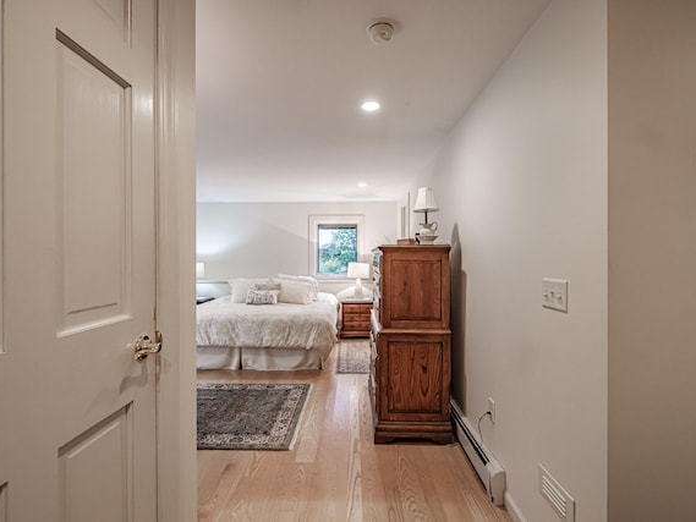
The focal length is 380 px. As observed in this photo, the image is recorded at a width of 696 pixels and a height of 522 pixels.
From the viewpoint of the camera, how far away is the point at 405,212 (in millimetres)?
5739

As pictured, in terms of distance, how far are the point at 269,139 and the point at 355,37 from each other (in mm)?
1714

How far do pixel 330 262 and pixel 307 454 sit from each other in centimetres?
451

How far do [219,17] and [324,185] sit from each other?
3713mm

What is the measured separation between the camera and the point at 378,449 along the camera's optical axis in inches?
101

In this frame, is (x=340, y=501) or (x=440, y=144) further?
(x=440, y=144)

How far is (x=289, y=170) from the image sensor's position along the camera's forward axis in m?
4.49

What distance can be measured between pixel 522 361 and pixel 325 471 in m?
1.32

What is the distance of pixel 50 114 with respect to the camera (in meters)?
0.75

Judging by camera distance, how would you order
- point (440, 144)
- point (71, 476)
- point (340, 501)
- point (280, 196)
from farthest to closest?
point (280, 196), point (440, 144), point (340, 501), point (71, 476)

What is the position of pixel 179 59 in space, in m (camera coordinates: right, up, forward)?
(-0.54, 0.64, 1.23)

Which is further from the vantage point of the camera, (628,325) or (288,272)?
(288,272)

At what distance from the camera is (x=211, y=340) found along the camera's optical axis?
4247mm

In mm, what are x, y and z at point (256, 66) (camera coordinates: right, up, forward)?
(-490, 1039, 2052)

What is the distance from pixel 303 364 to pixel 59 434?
368 cm

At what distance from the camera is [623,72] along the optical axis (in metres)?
1.21

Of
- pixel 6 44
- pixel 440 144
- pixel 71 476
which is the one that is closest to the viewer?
pixel 6 44

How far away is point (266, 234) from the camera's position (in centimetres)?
686

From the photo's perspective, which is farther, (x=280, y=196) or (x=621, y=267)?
(x=280, y=196)

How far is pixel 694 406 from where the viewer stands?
1.22m

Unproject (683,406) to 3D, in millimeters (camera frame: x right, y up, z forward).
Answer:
(1055, -458, 1216)

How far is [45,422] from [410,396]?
7.50 feet

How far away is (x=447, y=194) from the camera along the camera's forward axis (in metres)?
3.29
